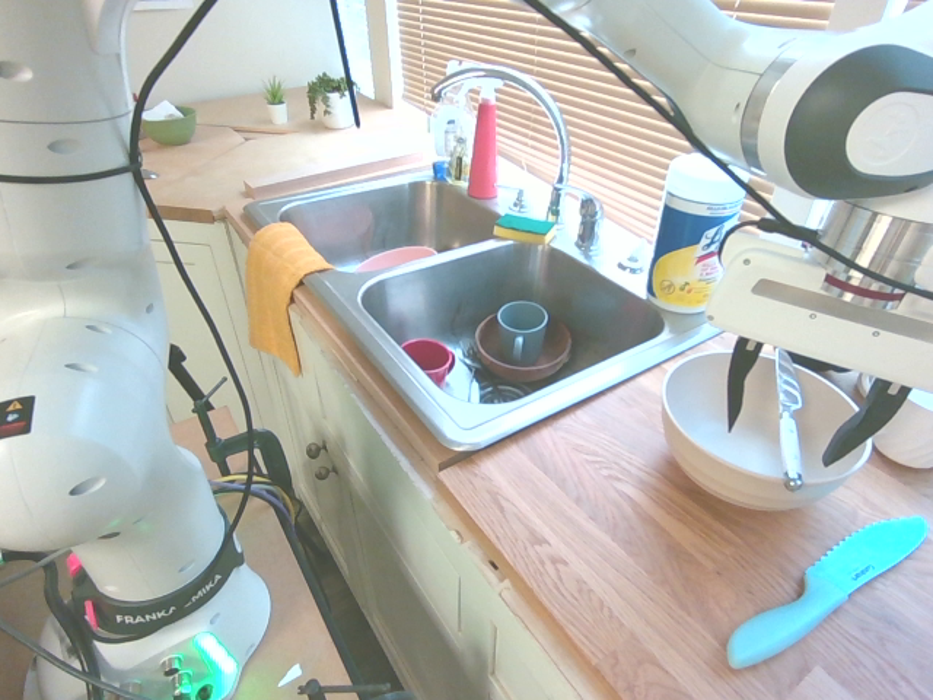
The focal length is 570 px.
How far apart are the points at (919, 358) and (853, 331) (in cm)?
4.6
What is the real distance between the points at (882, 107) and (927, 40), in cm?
5.0
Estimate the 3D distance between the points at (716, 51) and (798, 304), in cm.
19.8
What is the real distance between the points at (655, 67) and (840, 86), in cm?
13.1
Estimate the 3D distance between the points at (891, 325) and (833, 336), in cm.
3.7
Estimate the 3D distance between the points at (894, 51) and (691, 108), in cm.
13.4
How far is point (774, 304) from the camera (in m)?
0.454
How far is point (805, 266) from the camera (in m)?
0.433
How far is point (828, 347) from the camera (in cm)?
44.7
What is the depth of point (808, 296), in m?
0.443
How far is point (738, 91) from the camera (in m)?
0.376
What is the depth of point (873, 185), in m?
0.336
